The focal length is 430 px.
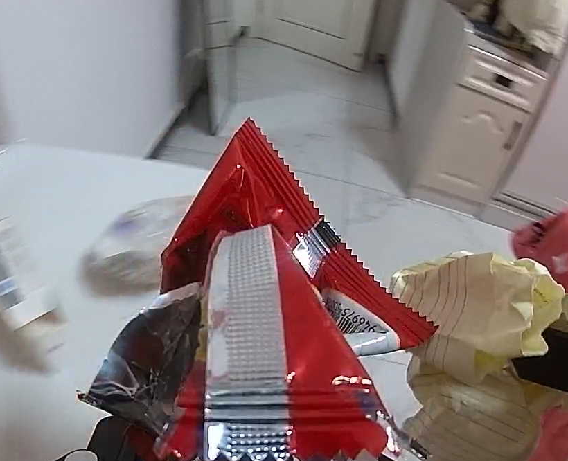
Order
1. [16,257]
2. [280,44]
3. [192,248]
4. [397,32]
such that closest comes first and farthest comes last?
[192,248]
[16,257]
[397,32]
[280,44]

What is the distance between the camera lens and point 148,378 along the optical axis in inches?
3.02

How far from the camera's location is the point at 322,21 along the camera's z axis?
2.586 meters

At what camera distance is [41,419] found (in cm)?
25.4

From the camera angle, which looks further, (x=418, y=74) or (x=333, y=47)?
(x=333, y=47)

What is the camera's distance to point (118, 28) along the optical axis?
1096mm

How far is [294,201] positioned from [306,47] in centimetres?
292.8

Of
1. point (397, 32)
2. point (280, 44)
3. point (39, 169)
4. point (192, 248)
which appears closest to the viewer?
point (192, 248)

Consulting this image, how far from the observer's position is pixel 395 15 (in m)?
2.519

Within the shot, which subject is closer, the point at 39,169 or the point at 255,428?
the point at 255,428

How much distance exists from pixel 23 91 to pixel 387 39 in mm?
2508

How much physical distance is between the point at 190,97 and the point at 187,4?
1.522 feet

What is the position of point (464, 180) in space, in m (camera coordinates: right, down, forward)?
(0.746, -0.219, 1.638)

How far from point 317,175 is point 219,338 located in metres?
1.701

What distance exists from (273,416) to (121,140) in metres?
1.413

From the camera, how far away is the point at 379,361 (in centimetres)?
116.5

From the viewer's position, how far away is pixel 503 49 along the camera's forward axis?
49.86 inches

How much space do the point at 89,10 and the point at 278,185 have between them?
1090 millimetres

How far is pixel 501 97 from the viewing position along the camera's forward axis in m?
1.351

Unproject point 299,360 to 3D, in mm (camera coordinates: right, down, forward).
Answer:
(3, 23, 74)

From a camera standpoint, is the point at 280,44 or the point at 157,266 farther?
the point at 280,44

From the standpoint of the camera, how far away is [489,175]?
1599 millimetres

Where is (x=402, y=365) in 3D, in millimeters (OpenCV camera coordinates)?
(353, 379, 1164)
